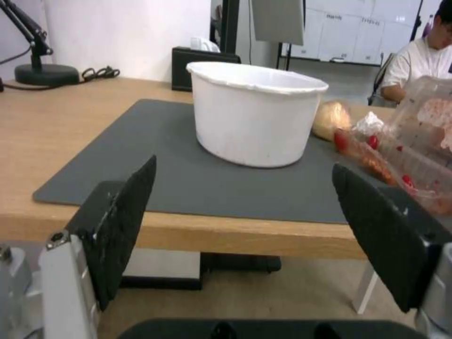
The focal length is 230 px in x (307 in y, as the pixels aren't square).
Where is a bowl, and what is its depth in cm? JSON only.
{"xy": [254, 122], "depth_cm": 31.1}
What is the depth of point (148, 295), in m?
1.131
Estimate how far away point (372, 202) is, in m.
0.094
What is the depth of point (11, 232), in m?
0.231
